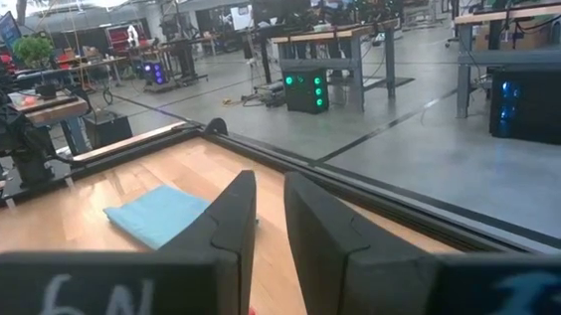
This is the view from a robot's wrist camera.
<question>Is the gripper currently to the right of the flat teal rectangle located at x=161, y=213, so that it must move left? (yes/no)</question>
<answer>Yes.</answer>
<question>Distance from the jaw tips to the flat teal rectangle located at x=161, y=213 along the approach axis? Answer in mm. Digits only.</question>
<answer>309</answer>
